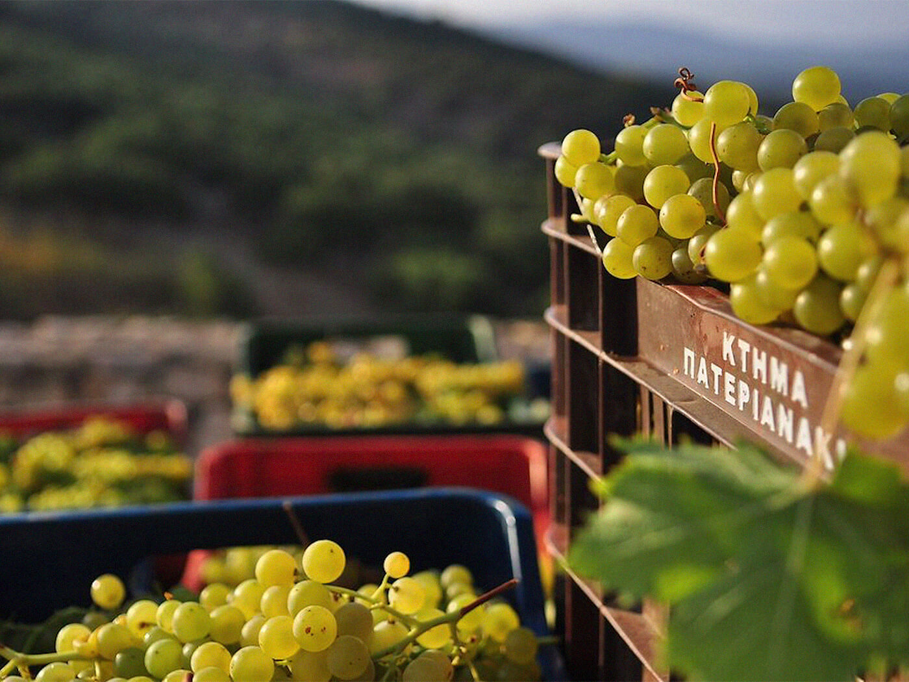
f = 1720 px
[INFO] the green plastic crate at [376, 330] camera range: 6.7 ft
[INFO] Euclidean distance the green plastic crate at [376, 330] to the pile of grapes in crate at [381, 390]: 0.7 ft
